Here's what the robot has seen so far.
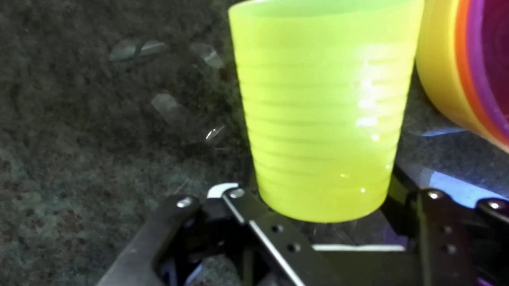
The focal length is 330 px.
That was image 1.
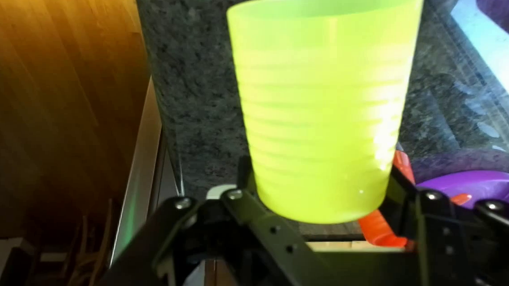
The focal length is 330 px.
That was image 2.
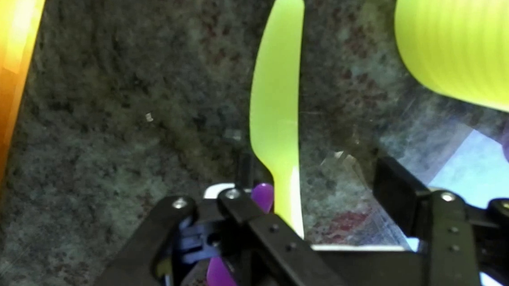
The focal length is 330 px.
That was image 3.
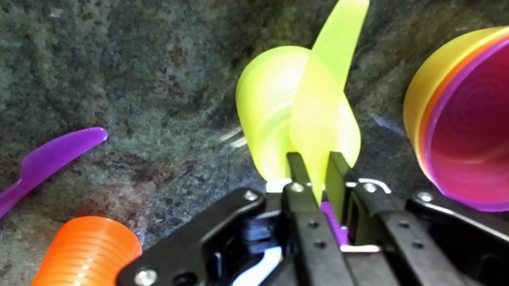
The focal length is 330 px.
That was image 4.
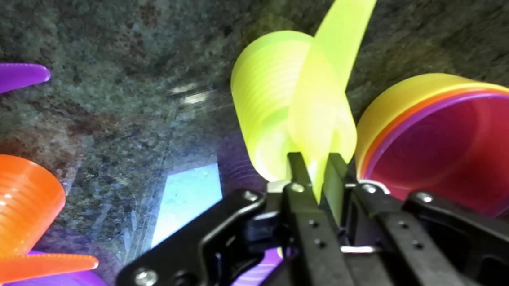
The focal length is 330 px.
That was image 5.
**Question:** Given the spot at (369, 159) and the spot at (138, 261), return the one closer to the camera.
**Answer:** The spot at (138, 261)

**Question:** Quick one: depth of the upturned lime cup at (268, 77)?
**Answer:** ~7.2 in

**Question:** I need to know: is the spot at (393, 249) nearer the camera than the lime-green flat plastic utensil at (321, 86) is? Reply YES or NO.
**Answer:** YES

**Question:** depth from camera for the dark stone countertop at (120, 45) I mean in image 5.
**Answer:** ~8.5 in

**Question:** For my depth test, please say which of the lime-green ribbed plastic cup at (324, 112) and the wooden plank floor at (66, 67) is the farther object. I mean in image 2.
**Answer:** The wooden plank floor

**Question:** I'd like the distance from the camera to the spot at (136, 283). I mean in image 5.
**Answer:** ~3.2 in

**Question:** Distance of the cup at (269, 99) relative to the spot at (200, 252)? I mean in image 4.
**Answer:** ~4.0 in

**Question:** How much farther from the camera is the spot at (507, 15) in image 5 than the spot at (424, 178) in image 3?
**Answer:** 2.1 in

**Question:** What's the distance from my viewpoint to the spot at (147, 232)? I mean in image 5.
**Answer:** ~12.6 in

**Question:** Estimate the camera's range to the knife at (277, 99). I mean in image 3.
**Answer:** ~5.9 in

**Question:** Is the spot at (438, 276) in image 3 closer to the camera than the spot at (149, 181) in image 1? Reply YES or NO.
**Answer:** YES

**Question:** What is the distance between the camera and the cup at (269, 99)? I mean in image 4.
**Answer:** ~7.1 in

